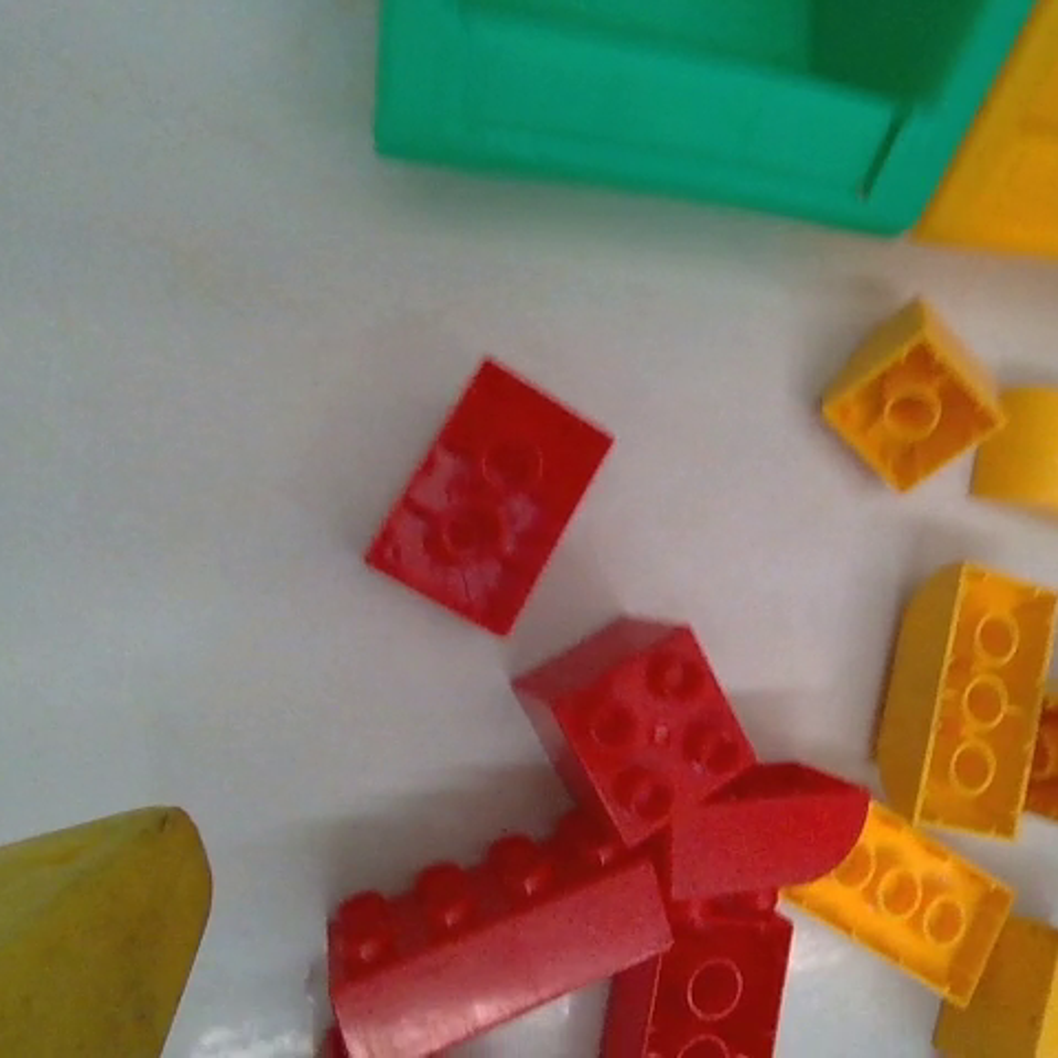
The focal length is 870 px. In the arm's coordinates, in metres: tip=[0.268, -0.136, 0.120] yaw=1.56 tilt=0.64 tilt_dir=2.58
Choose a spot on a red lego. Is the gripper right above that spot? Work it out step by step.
Red lego: at (477, 523)
Where the gripper would land: (465, 725)
Gap right in the image: about -0.002 m
Gap up in the image: about 0.043 m
Image right, in the arm's axes = (cos(yaw), sin(yaw)) = (cos(1.56), sin(1.56)) = (0.011, 1.000)
Image up, in the arm's axes = (-sin(yaw), cos(yaw)) = (-1.000, 0.011)
Move = gap right * image right + gap up * image up = -0.002 * (0.011, 1.000) + 0.043 * (-1.000, 0.011) = (-0.043, -0.002) m
Target = tip + move = (0.268, -0.136) + (-0.043, -0.002) = (0.225, -0.138) m
Length of the move = sqrt((-0.043)^2 + (-0.002)^2) = 0.043 m
Lined up (within 0.02 m)? 0.043 >= 0.02, so no
